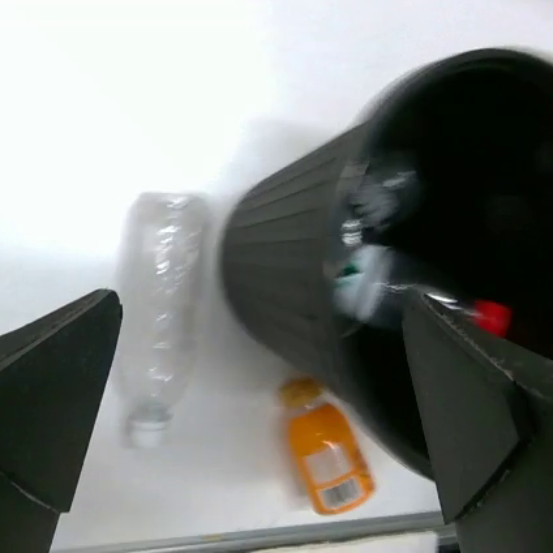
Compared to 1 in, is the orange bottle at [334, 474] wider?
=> Yes
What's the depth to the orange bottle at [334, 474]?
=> 17.9 in
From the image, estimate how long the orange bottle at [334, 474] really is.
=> 4.8 in
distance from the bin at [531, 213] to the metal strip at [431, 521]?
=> 15.4 in
